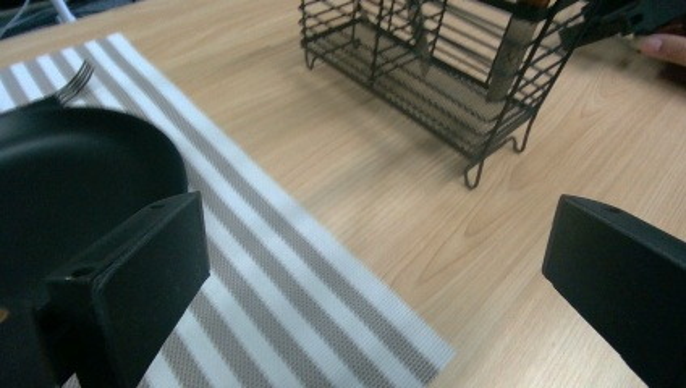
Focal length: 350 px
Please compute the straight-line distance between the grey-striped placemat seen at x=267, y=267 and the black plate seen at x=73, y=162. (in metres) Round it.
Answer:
Approx. 0.17 metres.
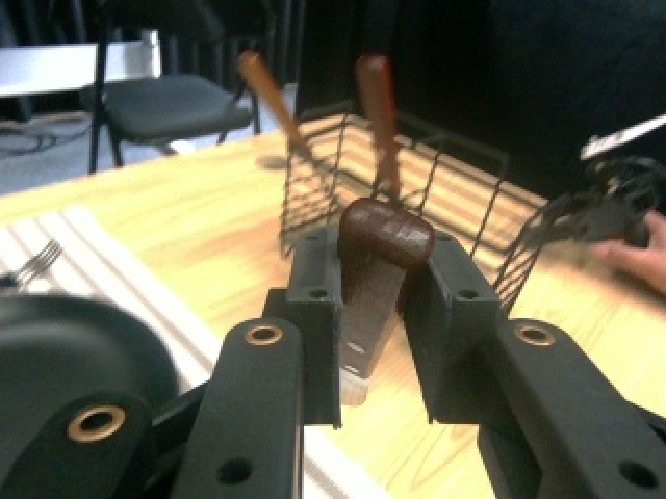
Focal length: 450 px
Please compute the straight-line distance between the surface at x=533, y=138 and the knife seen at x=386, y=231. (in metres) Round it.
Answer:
Approx. 1.46 metres.
